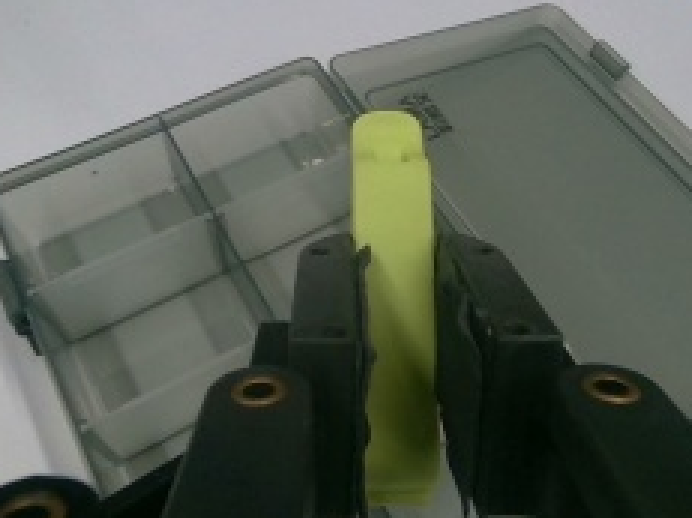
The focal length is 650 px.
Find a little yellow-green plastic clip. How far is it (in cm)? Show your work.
Location: (393, 226)
Edge pixels: (390, 111), (401, 503)
Apparent span = √((401 − 390)² + (503 − 111)²) = 392 px
True span ≈ 5.6 cm
Depth = focal length × true span ÷ apparent span = 650 × 5.6 ÷ 392 = 9.3 cm
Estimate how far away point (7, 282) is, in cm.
21.0
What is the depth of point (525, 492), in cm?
7.5
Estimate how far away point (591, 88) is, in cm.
30.2
